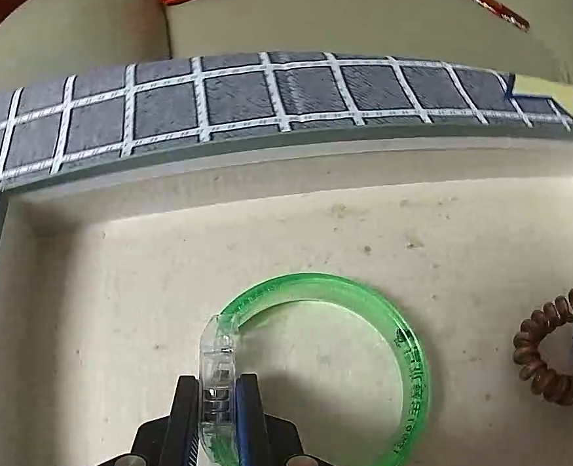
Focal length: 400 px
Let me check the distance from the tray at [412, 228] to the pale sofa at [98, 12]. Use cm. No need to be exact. That's roughly 45cm.
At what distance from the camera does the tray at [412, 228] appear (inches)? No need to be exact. The camera is 6in from the tray at [412, 228].
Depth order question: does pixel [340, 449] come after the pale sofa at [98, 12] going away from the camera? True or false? False
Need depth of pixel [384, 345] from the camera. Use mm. Depth: 136mm.
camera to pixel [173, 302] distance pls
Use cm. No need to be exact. Depth: 14cm.
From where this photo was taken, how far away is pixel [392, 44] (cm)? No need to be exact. Pixel [392, 44] sits about 40cm away.
